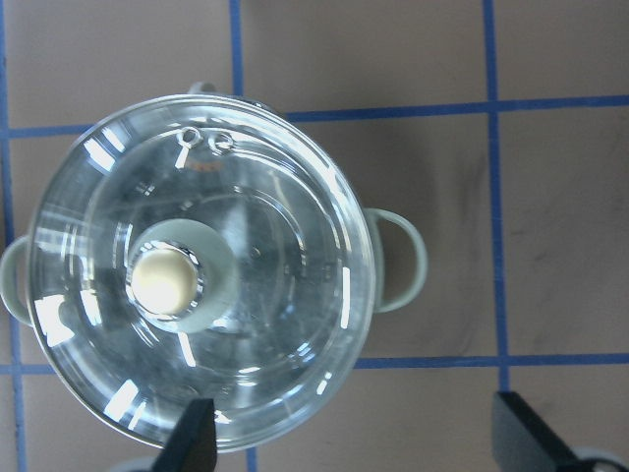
Input: Is the lid @ (201, 258) still farther away than 18 cm along the line the tool tip is pointing? Answer yes or no.
Output: no
Input: what's the in-plane offset to the lid @ (201, 258) from the tool tip's line
I need it in centimeters.
Output: left: 8.4 cm, up: 3.3 cm
